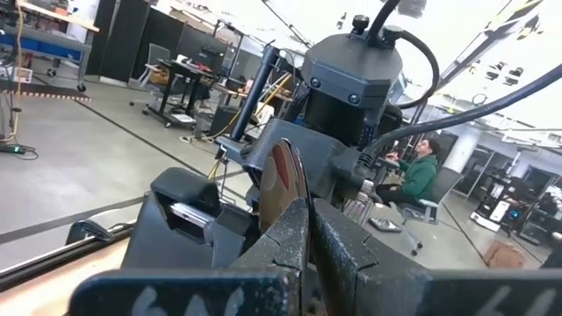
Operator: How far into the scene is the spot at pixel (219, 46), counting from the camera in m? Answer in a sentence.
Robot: The spot at pixel (219, 46) appears at a camera distance of 4.79 m.
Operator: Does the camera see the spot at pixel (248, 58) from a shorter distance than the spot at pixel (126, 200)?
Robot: Nope
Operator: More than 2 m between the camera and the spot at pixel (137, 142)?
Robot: Yep
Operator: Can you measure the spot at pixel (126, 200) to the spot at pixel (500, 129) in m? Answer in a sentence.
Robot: As the crow flies, the spot at pixel (126, 200) to the spot at pixel (500, 129) is 5.44 m.
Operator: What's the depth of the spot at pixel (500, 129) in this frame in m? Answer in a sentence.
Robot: From where the picture was taken, the spot at pixel (500, 129) is about 4.63 m away.
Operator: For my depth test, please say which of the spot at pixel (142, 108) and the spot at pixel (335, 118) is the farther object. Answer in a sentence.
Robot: For the spot at pixel (142, 108) versus the spot at pixel (335, 118), the deeper object is the spot at pixel (142, 108).
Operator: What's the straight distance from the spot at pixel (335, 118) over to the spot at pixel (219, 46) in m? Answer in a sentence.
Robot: The 3D distance between the spot at pixel (335, 118) and the spot at pixel (219, 46) comes to 5.10 m.
